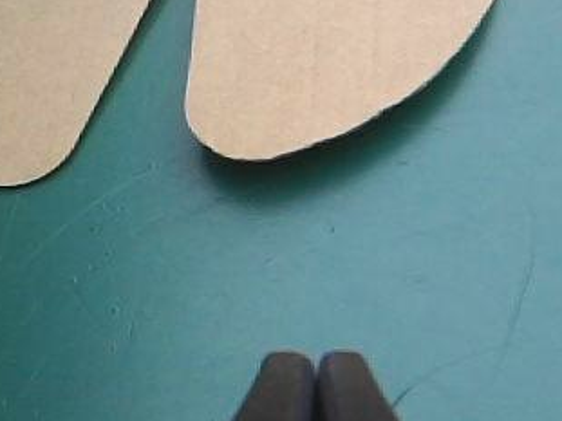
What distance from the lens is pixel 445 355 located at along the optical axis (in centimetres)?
21.7

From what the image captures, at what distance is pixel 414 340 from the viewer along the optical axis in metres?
0.218

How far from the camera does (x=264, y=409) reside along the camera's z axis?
0.101 metres

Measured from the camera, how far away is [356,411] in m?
0.101

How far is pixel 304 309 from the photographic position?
220mm

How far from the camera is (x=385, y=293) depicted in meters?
0.222

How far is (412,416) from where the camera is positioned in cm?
20.8

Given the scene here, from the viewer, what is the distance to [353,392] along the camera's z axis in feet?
0.345

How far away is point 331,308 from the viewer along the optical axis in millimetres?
220
